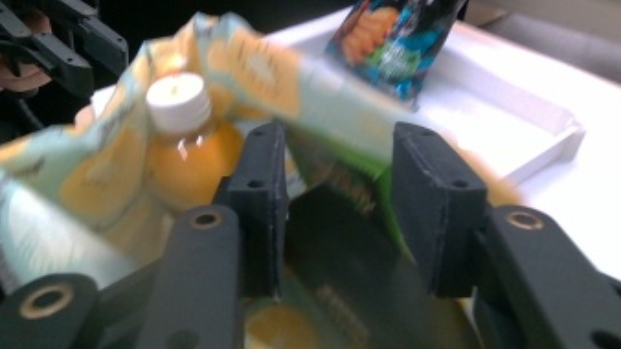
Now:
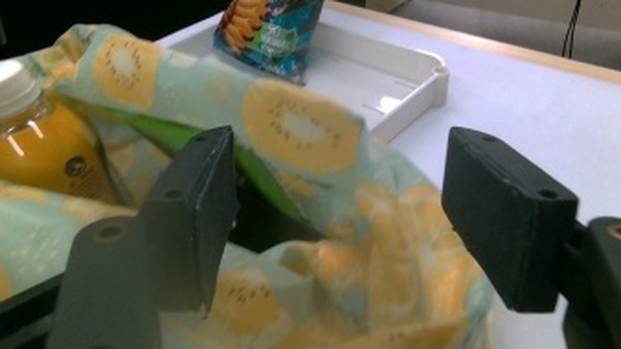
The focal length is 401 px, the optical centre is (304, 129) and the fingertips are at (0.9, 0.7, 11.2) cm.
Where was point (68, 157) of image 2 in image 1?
[224, 174]
